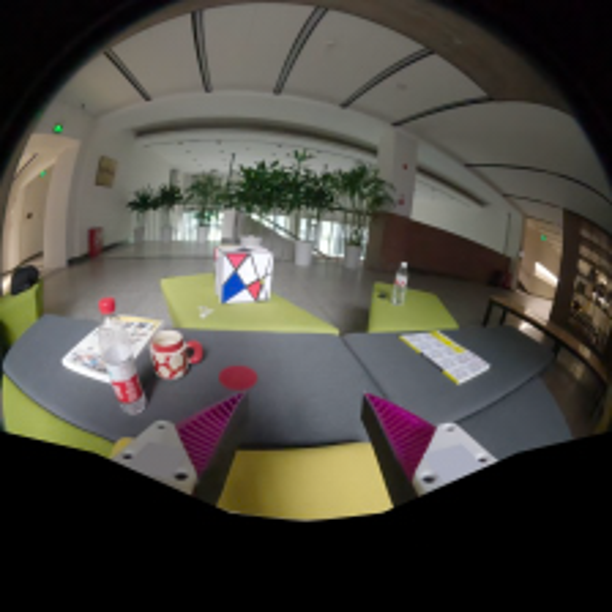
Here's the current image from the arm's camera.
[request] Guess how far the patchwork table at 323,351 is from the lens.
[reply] 69.8 cm
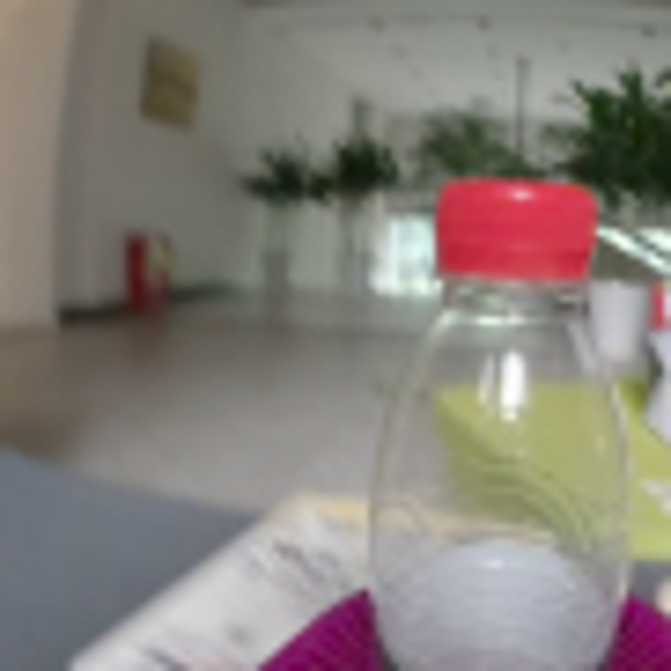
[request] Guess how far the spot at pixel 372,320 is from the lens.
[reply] 465.1 cm
